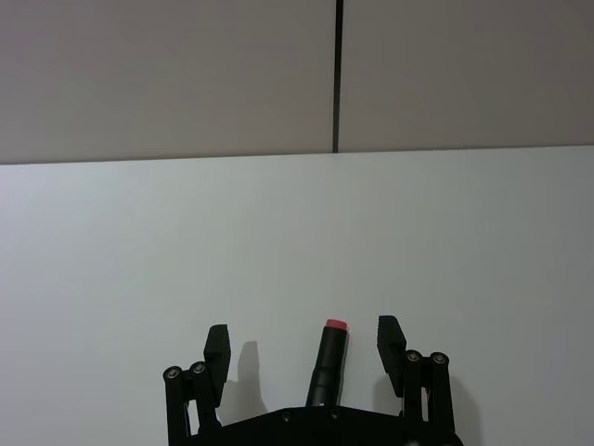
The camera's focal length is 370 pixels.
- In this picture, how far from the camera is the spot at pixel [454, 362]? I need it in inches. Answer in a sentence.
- It's 8.0 inches away.
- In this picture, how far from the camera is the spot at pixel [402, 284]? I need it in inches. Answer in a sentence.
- It's 9.1 inches away.
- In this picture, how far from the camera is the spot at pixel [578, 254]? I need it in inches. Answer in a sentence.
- It's 9.1 inches away.
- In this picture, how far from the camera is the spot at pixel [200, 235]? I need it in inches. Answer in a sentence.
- It's 10.3 inches away.
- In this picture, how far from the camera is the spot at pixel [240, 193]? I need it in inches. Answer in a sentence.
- It's 10.9 inches away.
